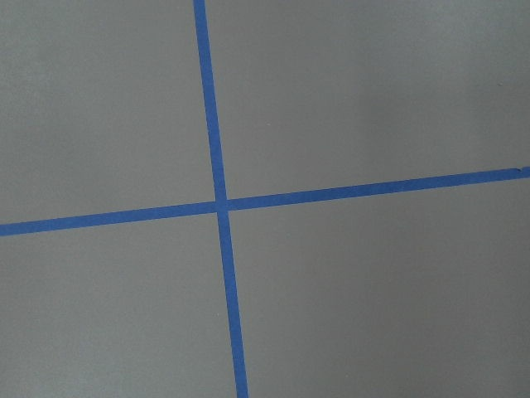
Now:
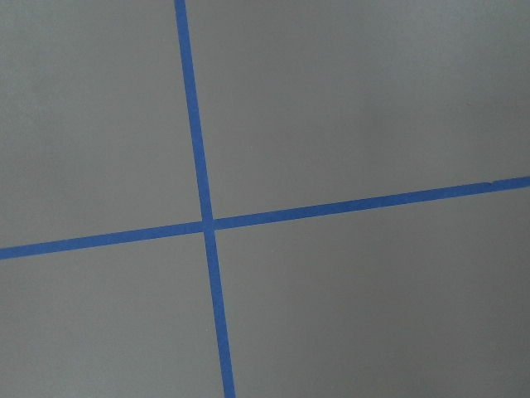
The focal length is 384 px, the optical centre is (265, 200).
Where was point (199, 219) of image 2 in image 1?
[213, 199]
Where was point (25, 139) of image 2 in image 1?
[30, 111]
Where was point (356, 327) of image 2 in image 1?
[373, 316]
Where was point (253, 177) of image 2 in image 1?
[270, 156]
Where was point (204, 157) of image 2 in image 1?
[218, 134]
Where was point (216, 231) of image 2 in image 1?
[230, 212]
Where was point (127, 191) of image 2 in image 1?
[137, 168]
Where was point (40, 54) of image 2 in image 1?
[46, 20]
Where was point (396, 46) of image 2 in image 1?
[425, 20]
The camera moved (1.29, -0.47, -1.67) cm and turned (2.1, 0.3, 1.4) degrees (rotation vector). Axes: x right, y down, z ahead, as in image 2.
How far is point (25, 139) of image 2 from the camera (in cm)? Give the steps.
Same point in image 1: (30, 111)
Lens distortion: small
With the camera's turn undone = (30, 111) rotated by (-2.1, -0.3, -1.4) degrees = (27, 131)
Parallax in y = 131 − 139 = -8 px, too small to triangulate
Depth by eye ≈ 35.0 cm
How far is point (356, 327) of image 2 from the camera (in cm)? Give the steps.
Same point in image 1: (373, 316)
Lens distortion: small
With the camera's turn undone = (373, 316) rotated by (-2.1, -0.3, -1.4) degrees = (375, 329)
Parallax in x = 375 − 356 = 19 px
Pixels from centre = 375 − 265 = 110 px
Depth = (focal length × move right − pixels from centre × move ahead) ÷ parallax = (384 × 1.29 − 110 × (-1.67)) ÷ 19 = (495.36 − (-183.7)) ÷ 19 = 679.06 ÷ 19 = 35.7 cm
